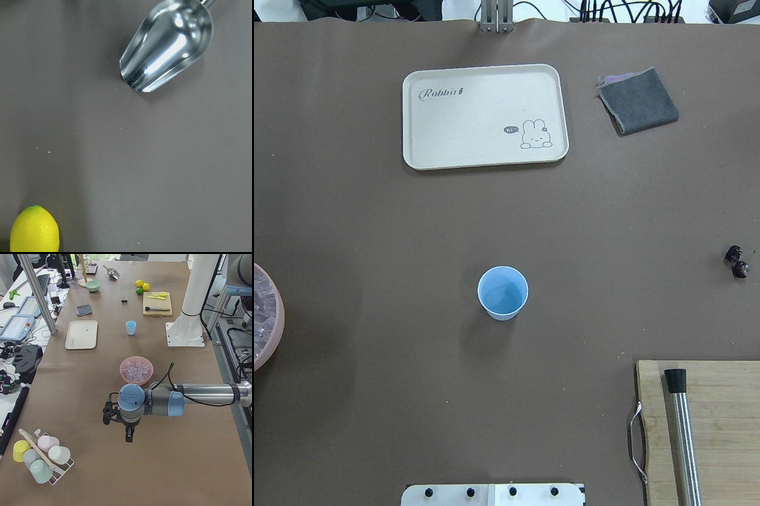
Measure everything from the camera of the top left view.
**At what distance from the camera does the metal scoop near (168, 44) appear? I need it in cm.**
I'd estimate 35.9 centimeters.

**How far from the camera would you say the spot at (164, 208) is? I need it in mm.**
383 millimeters or so.

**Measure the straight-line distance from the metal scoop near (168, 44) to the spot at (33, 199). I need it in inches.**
Close to 12.2 inches.

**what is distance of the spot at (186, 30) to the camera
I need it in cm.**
The spot at (186, 30) sits about 35.6 centimeters away.

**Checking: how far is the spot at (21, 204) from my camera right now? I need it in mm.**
Its depth is about 372 millimeters.

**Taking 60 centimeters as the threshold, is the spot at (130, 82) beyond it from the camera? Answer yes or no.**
no

